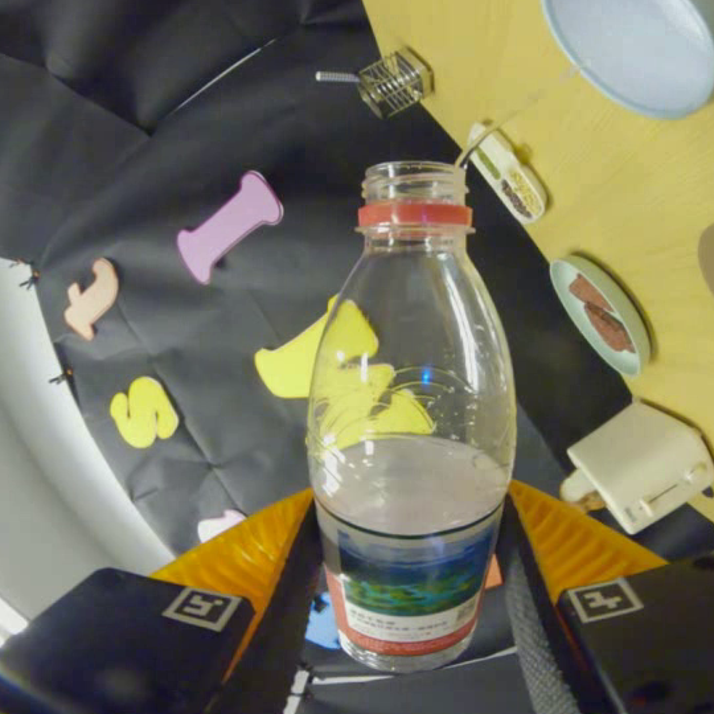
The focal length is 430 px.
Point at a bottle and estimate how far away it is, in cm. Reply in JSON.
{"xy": [410, 394], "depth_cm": 10.0}
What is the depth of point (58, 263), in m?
1.108
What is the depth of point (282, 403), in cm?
89.7
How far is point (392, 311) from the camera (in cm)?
10.2
